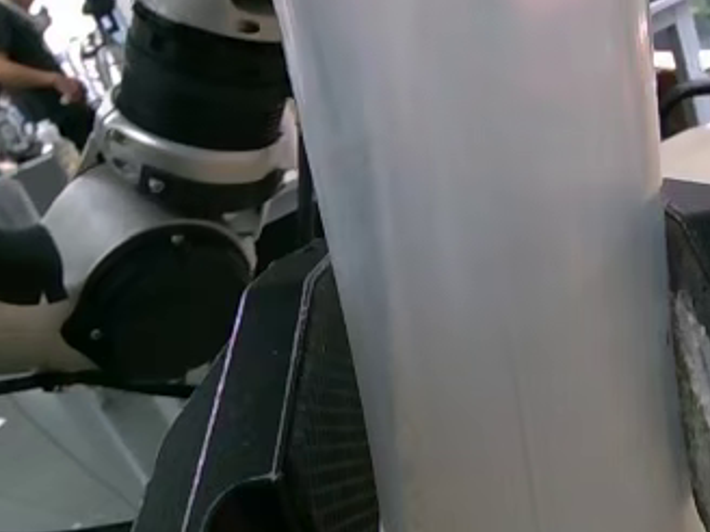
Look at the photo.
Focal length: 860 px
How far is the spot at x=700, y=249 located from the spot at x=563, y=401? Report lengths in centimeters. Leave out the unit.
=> 1.8
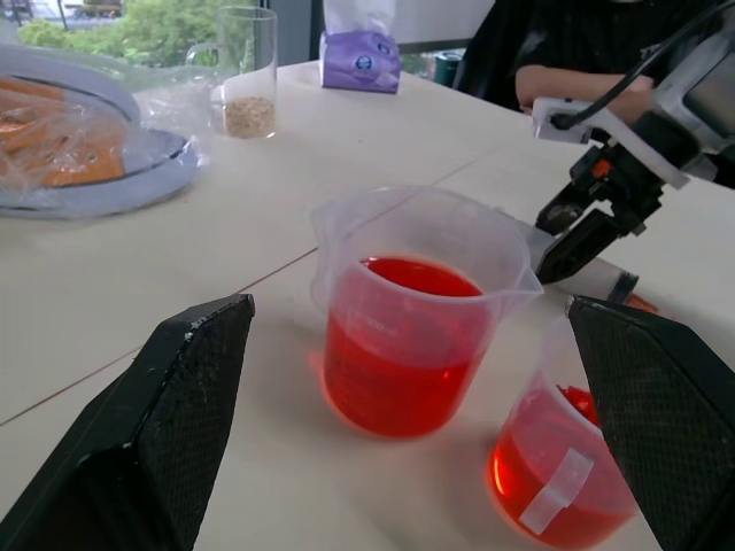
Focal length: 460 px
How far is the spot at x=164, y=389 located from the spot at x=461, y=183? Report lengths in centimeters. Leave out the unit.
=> 44.1
